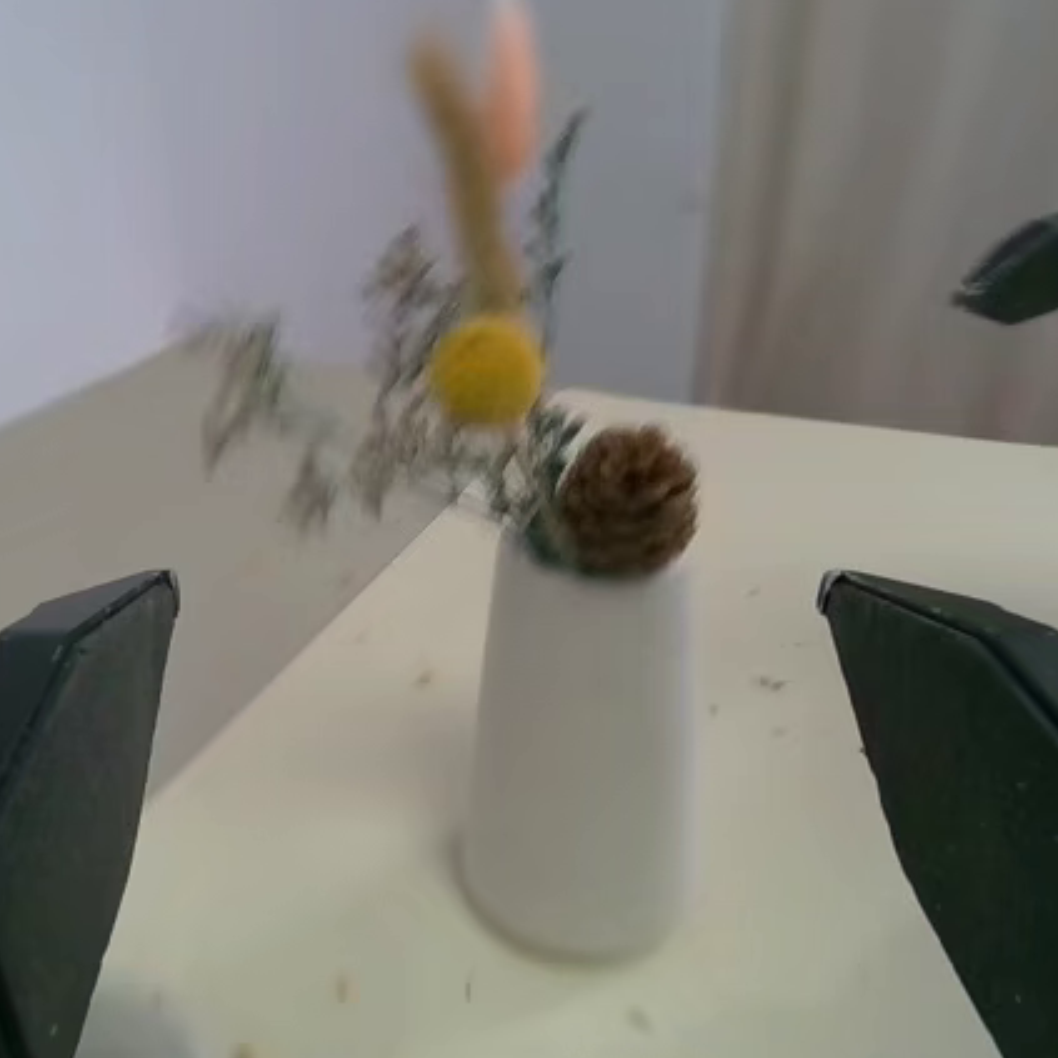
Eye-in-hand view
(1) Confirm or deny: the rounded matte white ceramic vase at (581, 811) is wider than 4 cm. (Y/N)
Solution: Y
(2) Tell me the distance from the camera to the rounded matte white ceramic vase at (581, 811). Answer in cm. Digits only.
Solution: 30
